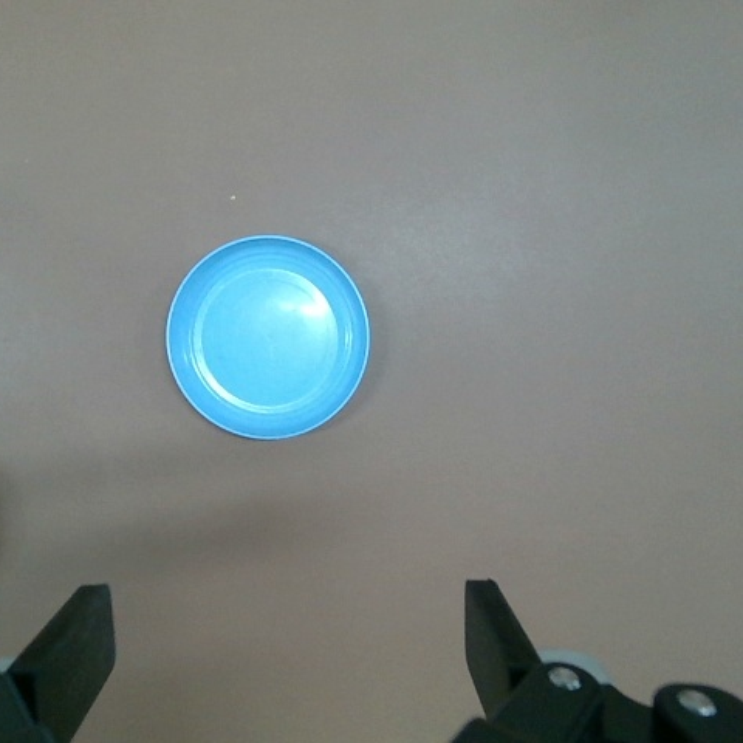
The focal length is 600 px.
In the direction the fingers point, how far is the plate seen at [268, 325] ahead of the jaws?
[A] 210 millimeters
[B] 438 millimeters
B
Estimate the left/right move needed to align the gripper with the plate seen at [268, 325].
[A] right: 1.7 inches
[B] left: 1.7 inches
B
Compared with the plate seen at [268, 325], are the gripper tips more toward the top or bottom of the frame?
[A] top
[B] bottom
B
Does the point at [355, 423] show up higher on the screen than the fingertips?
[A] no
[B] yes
B
